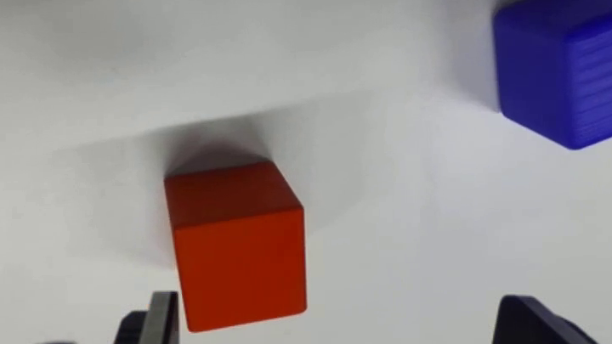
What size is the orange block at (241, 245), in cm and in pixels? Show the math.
Actual size ≈ 6.6 cm
Endpoints: (229, 168), (253, 321)
Size in pixels = √((253 - 229)² + (321 - 168)²) = 155 px
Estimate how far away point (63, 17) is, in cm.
21.7
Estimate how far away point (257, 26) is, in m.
0.231
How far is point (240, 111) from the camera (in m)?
0.246
